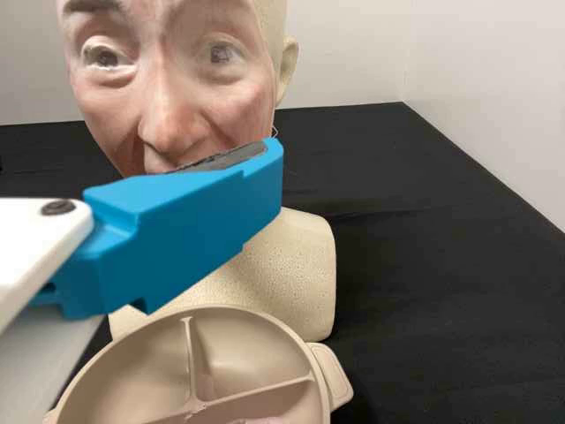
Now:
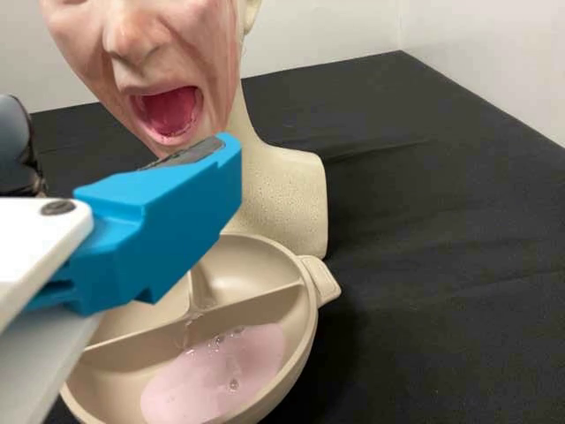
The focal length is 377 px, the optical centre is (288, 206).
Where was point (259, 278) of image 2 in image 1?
[263, 360]
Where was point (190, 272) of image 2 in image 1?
[191, 351]
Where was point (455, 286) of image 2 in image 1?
[464, 385]
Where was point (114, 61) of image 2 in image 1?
[147, 147]
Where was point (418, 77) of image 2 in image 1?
[418, 134]
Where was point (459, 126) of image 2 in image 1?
[461, 195]
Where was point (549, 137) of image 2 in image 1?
[550, 219]
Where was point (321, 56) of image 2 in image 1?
[324, 99]
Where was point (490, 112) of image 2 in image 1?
[491, 183]
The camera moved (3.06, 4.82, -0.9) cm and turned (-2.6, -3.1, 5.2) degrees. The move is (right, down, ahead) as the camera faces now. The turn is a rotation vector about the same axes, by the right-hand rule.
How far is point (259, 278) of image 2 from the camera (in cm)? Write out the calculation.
Match in image 1: (263, 360)
Lens distortion: small
Corrected for the turn = (263, 360) rotated by (2.6, 3.1, -5.2) degrees = (297, 341)
Disparity in y = 341 - 278 = 63 px
Pixels from centre = 341 - 206 = 135 px
Depth = (focal length * move down - pixels from centre * move ahead) / disparity = (377 * 4.82 - 135 * (-0.9)) / 63 = (1817.14 - (-121.5)) / 63 = 1938.64 / 63 = 30.8 cm
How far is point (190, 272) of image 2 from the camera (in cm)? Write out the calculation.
Match in image 1: (191, 351)
Lens distortion: small
Corrected for the turn = (191, 351) rotated by (2.6, 3.1, -5.2) degrees = (226, 337)
Disparity in y = 337 - 272 = 65 px
Pixels from centre = 337 - 206 = 131 px
Depth = (focal length * move down - pixels from centre * move ahead) / disparity = (377 * 4.82 - 131 * (-0.9)) / 65 = (1817.14 - (-117.9)) / 65 = 1935.04 / 65 = 29.8 cm
